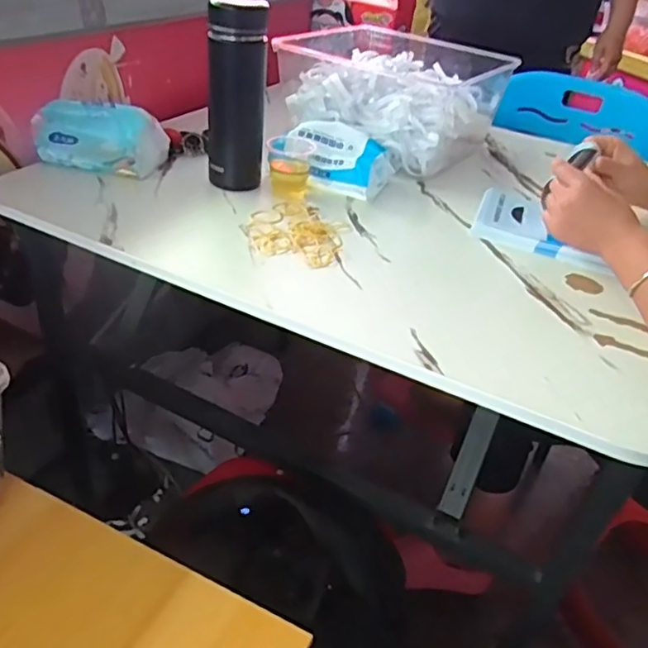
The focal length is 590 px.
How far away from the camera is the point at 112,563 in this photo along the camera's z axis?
50.8cm

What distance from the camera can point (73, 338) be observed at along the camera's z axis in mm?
882

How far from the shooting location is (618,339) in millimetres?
578

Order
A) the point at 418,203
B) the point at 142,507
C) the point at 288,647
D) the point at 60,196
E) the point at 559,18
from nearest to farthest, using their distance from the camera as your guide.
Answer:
the point at 288,647
the point at 60,196
the point at 418,203
the point at 142,507
the point at 559,18

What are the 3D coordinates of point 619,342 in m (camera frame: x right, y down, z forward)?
(0.289, 0.018, 0.573)

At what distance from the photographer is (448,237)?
0.724m

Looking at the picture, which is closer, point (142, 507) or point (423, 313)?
point (423, 313)

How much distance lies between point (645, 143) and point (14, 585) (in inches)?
51.57

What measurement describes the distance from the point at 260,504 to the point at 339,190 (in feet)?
1.359

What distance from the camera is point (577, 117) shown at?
127.2 centimetres

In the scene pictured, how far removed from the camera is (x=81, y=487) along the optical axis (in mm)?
1047

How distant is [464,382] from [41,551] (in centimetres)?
39.3

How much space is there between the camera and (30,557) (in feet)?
1.651

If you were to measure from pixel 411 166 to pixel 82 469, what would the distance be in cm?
75.3

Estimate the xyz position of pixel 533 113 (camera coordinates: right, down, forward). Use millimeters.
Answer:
(460, -462, 1287)

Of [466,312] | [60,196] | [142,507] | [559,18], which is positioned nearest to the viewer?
[466,312]

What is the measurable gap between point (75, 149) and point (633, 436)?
0.721 metres

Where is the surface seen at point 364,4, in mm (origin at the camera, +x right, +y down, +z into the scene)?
(92, -735, 1349)

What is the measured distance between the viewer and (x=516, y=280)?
0.655m

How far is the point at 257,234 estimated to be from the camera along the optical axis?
0.673 meters

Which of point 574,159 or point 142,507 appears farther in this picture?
point 142,507

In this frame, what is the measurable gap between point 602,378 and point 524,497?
0.950m

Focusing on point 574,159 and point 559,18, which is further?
point 559,18
